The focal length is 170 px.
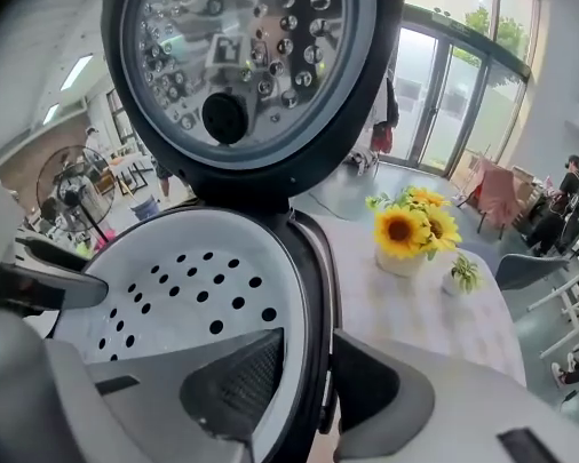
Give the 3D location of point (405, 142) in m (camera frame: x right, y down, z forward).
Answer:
(1.934, -1.587, 2.438)

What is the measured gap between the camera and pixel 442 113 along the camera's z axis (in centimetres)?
190.6

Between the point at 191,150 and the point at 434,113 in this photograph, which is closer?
the point at 191,150

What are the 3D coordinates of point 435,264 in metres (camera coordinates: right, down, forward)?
(0.336, 0.071, 0.314)

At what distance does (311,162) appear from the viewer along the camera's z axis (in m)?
0.131

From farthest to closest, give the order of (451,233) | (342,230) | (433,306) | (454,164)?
1. (454,164)
2. (342,230)
3. (433,306)
4. (451,233)

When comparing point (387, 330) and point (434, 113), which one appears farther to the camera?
point (434, 113)

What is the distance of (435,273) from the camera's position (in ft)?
0.969

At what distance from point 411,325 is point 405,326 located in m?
0.012

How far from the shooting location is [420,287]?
278 mm

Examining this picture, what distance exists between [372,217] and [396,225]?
1.572 metres

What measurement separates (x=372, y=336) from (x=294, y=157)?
27.8 centimetres

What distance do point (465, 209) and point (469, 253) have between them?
8.221ft

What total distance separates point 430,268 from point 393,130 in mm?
3084

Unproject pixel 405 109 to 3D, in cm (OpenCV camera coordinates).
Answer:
(177.4, -201.8, 212.0)

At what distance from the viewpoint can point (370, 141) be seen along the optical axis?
261.6 centimetres

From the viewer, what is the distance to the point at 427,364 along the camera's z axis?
0.177 m

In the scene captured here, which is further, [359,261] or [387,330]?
[359,261]

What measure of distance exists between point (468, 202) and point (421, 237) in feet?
10.184

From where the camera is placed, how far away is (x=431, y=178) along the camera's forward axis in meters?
2.424

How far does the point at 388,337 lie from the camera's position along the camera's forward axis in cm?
22.3

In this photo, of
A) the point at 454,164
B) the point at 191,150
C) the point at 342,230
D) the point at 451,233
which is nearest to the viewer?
the point at 191,150

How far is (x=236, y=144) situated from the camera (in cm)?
14.5
